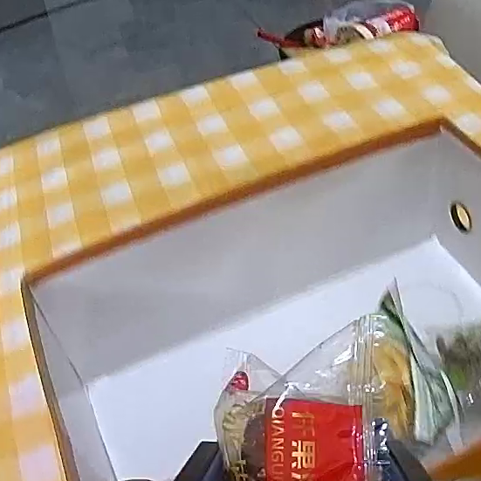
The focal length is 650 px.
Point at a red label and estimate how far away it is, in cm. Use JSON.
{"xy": [313, 443], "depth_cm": 13.2}
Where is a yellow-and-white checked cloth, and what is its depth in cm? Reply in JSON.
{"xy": [12, 209], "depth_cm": 58.2}
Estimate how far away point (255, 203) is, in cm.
40.0
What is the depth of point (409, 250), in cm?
49.9
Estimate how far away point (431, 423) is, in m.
0.32
